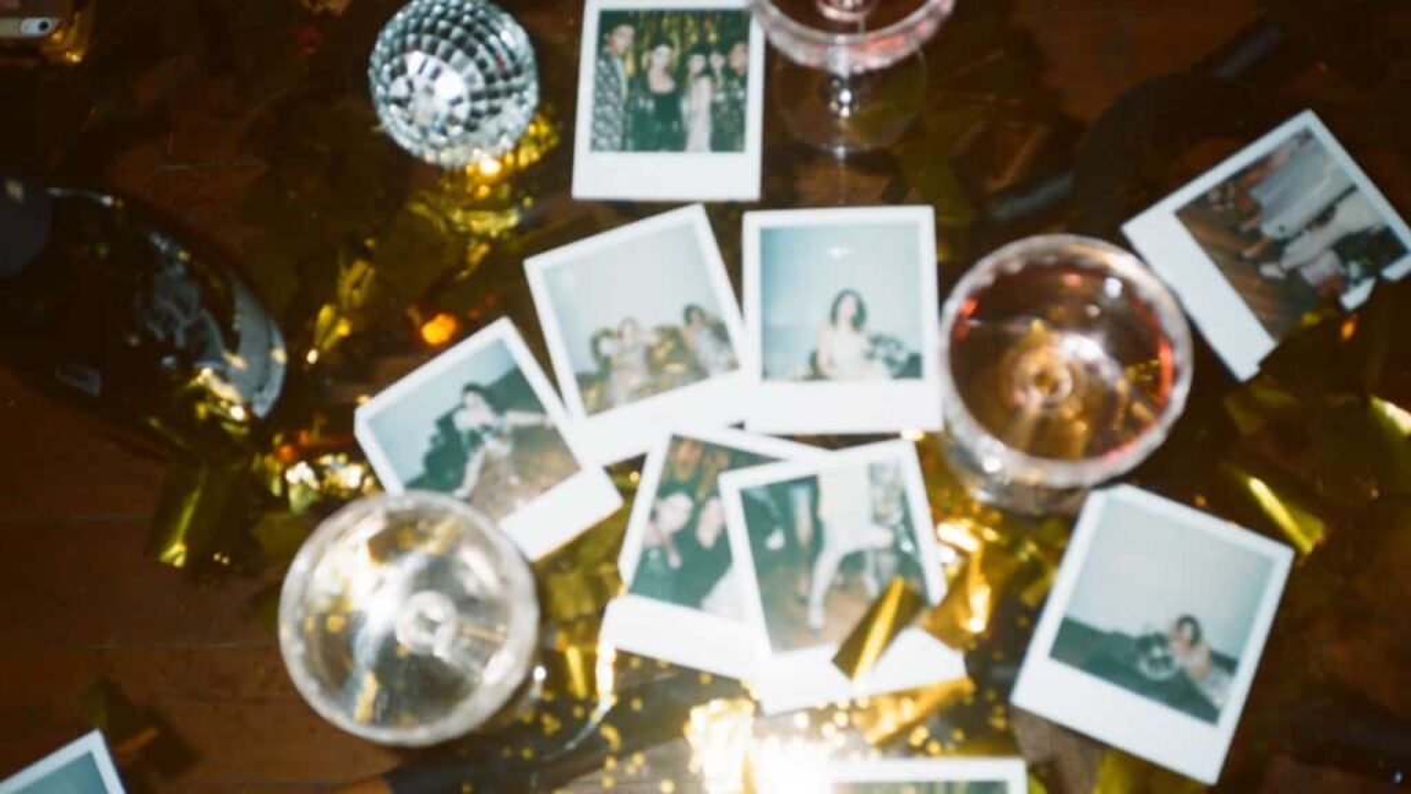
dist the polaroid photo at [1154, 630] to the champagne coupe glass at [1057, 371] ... 11.5 cm
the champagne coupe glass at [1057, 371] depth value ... 75.0 cm
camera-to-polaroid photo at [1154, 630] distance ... 74.0 cm
